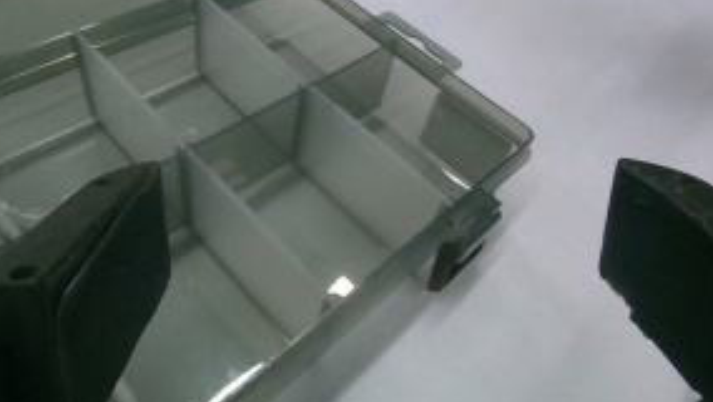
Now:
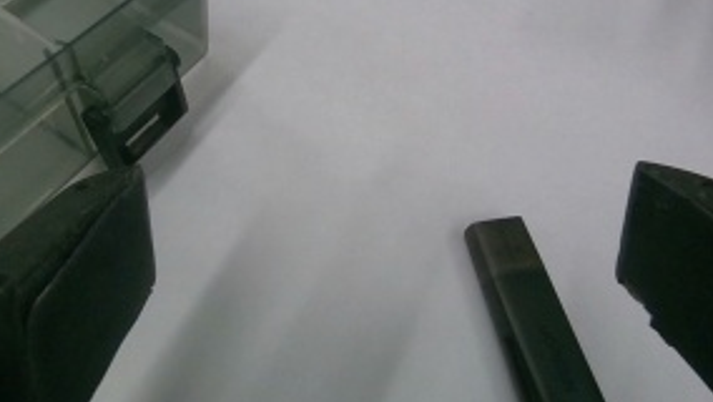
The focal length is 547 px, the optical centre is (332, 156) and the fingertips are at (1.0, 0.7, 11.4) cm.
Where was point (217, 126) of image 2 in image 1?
[494, 266]
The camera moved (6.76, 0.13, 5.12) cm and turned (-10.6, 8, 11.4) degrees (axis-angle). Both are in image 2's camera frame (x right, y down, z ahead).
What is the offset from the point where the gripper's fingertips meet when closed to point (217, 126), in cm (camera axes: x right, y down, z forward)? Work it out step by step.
Match in image 1: (494, 266)
Lens distortion: small
With the camera's turn undone = (494, 266) rotated by (10.6, -8, -11.4) degrees = (420, 137)
Shift in x = 420 - 217 = 203 px
Pixels from centre = 420 - 332 = 88 px
Depth = (focal length * move right - pixels from centre * move ahead) / shift = (547 * 6.76 - 88 * 5.12) / 203 = (3697.72 - 450.56) / 203 = 3247.16 / 203 = 16.0 cm
Right of the camera = (x - centre x) * depth / focal length = (217 - 332) * 16.0 / 547 = -3.4 cm
Down from the camera = (y - centre y) * depth / focal length = (126 - 156) * 16.0 / 547 = -0.9 cm
Offset = (right, down, depth) - fingertips = (-3.4, -0.9, 16.0) - (1.0, 0.7, 11.4) = (-4.4, -1.6, 4.6) cm
Between the fingers? no
